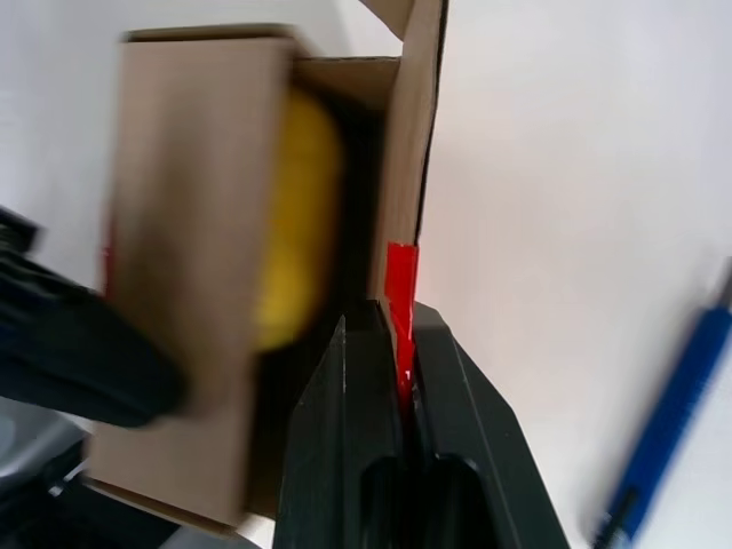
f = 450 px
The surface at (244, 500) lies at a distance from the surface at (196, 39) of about 130 mm.
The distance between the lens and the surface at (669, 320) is 187 mm.
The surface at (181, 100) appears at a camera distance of 123 mm.
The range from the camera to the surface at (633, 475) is 185 mm.
